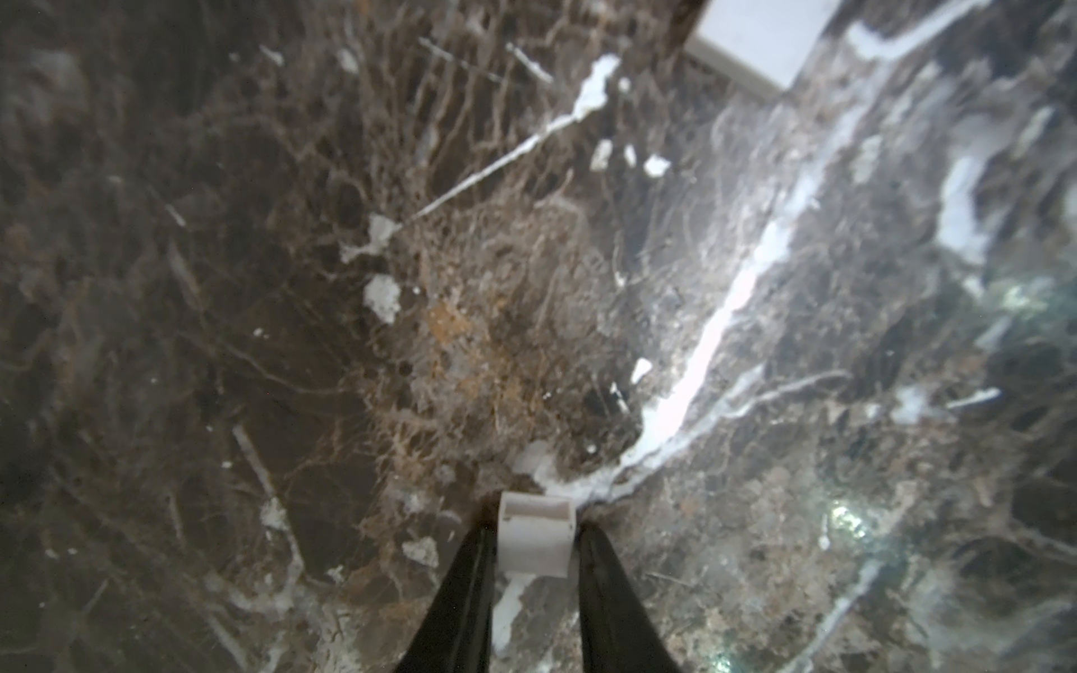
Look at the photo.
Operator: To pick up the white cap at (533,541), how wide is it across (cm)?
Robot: 1.9 cm
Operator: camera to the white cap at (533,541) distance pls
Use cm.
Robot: 9.3 cm
